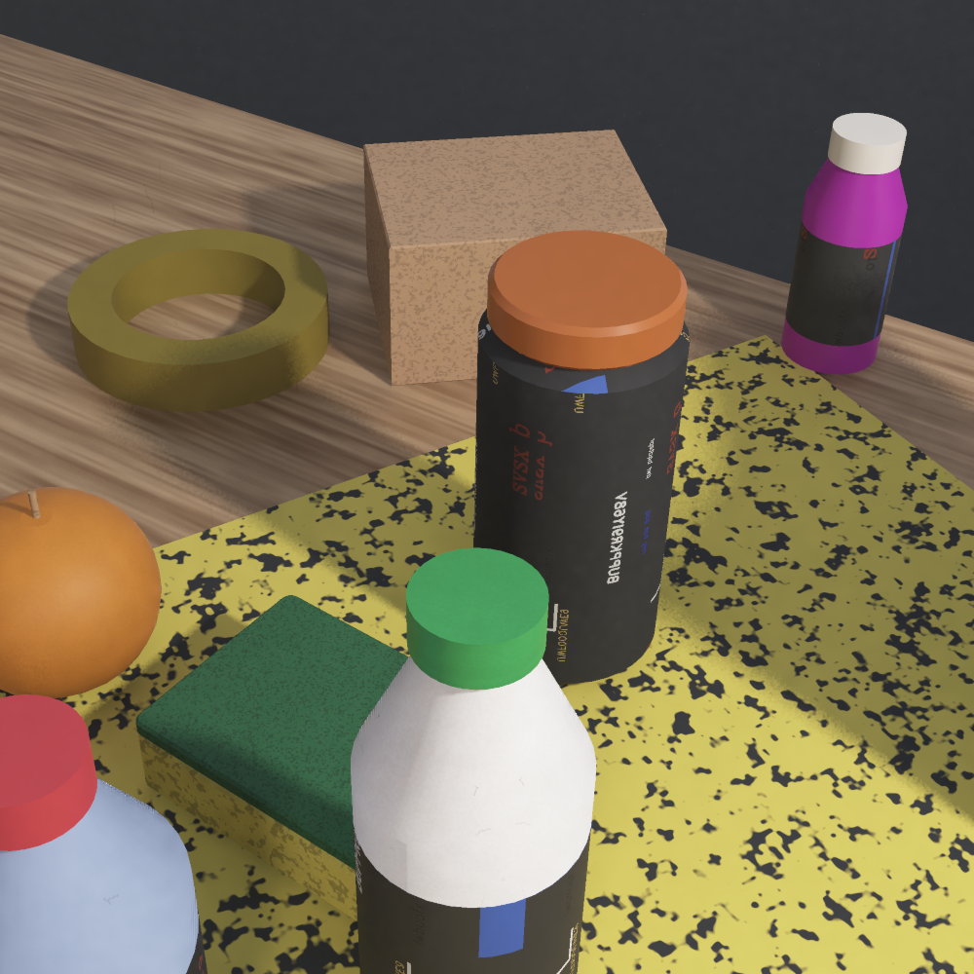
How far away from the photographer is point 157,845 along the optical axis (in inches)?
13.49

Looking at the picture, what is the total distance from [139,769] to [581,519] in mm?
165

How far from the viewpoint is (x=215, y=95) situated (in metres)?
2.295

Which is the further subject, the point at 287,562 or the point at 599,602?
the point at 287,562

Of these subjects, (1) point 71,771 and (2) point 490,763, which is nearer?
(1) point 71,771

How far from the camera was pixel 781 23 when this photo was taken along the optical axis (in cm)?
254.9

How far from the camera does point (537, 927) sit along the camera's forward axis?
0.364 metres

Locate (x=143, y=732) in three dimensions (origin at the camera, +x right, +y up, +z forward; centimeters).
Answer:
(-10.6, -7.6, 48.8)

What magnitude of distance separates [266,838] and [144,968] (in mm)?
145

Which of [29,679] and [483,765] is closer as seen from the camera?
[483,765]

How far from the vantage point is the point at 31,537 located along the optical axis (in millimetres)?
503

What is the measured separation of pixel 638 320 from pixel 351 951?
0.662 feet

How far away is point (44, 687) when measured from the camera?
1.673 feet

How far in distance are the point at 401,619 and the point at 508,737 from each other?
0.237 meters

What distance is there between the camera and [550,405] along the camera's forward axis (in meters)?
0.469

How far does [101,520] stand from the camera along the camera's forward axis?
516mm

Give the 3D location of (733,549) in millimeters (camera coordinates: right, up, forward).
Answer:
(95, -24, 605)
